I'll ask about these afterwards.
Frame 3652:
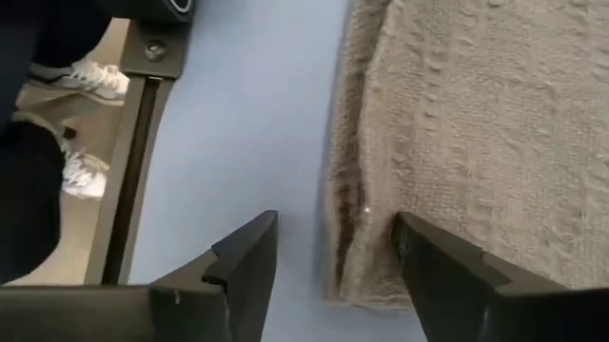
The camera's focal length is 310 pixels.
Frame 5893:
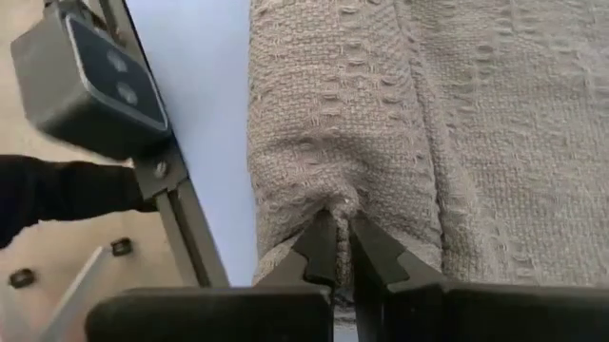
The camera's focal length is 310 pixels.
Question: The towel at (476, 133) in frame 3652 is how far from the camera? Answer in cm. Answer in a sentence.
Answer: The towel at (476, 133) in frame 3652 is at a depth of 12 centimetres.

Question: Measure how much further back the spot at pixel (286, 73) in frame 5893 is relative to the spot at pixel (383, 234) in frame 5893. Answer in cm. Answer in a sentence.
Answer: Compared with the spot at pixel (383, 234) in frame 5893, the spot at pixel (286, 73) in frame 5893 is farther from the lens by 3 centimetres.

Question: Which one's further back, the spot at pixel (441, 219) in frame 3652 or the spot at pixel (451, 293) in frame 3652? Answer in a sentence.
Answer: Seen from the camera, of the spot at pixel (441, 219) in frame 3652 and the spot at pixel (451, 293) in frame 3652 the further one is the spot at pixel (441, 219) in frame 3652.

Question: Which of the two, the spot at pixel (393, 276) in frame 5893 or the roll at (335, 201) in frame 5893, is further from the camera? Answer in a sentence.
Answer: Between the spot at pixel (393, 276) in frame 5893 and the roll at (335, 201) in frame 5893, the object deeper in the scene is the roll at (335, 201) in frame 5893.

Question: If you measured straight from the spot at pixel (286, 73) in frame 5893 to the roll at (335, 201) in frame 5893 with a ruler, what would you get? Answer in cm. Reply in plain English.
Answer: Straight-line distance, the spot at pixel (286, 73) in frame 5893 to the roll at (335, 201) in frame 5893: 5 centimetres.

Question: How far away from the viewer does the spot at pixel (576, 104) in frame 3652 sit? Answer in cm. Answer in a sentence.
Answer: The camera is separated from the spot at pixel (576, 104) in frame 3652 by 12 centimetres.

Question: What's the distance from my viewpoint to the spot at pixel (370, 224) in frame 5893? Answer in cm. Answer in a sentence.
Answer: The distance from the camera to the spot at pixel (370, 224) in frame 5893 is 9 centimetres.

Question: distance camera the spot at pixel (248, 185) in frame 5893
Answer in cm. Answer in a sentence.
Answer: From the look of it, the spot at pixel (248, 185) in frame 5893 is 16 centimetres from the camera.

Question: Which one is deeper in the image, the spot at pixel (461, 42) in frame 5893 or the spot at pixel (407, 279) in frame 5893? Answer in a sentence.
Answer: Between the spot at pixel (461, 42) in frame 5893 and the spot at pixel (407, 279) in frame 5893, the one that lies farther from the camera is the spot at pixel (461, 42) in frame 5893.

